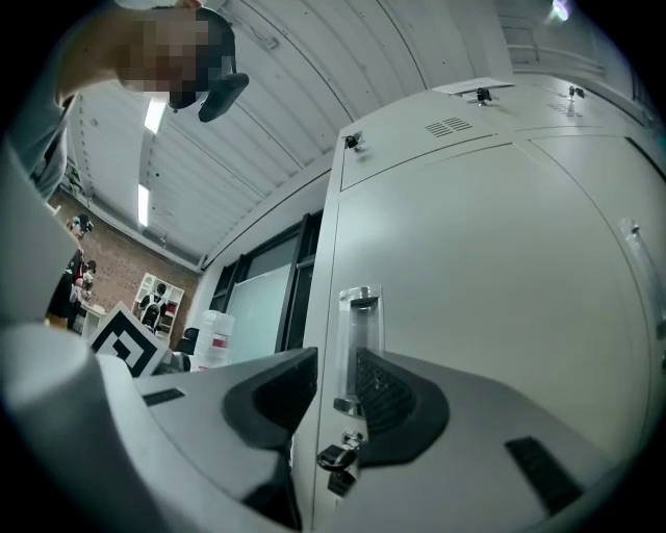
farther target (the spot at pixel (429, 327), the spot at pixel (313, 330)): The spot at pixel (313, 330).
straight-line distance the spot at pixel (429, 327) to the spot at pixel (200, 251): 4664 millimetres.
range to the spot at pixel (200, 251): 3221 millimetres.
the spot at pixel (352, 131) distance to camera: 386 millimetres.
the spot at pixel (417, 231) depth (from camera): 133 millimetres.
